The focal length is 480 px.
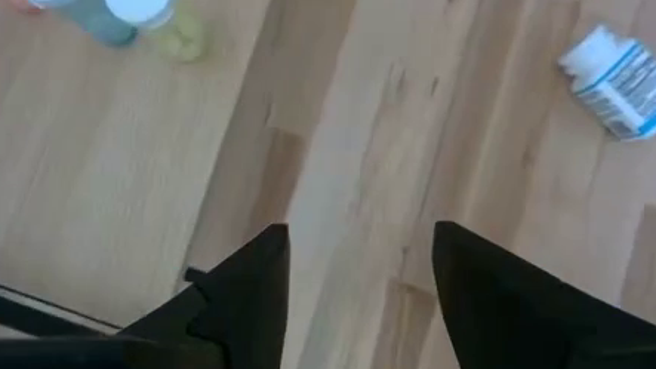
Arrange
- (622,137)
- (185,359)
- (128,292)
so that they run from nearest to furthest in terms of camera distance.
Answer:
(185,359)
(128,292)
(622,137)

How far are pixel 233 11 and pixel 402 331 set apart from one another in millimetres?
264

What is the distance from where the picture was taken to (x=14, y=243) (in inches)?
9.25

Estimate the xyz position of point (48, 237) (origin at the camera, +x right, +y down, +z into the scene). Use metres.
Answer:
(-0.139, 0.026, 0.235)

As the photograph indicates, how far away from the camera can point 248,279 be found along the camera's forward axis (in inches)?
3.04

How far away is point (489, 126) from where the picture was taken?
1.256 feet

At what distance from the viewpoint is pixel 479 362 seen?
3.37 inches

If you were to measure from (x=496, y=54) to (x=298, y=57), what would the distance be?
16.1 centimetres

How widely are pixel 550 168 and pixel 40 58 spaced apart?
1.169ft

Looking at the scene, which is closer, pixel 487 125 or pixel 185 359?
pixel 185 359

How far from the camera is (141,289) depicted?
0.23 meters

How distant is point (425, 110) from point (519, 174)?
0.09 meters

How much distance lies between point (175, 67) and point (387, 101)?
0.631 feet

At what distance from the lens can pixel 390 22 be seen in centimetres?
38.9

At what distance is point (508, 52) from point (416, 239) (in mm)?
168

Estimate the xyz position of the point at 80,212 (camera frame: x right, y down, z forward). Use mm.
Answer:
(-123, 14, 235)

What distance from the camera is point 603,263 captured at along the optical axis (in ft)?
1.23

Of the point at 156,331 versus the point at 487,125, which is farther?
the point at 487,125

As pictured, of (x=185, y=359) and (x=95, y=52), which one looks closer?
(x=185, y=359)

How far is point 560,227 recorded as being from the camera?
14.87 inches

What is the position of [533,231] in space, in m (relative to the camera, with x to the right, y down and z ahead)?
(0.160, 0.037, 0.378)

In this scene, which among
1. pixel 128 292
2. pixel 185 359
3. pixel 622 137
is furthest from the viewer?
pixel 622 137

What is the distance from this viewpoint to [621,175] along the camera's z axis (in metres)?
0.38
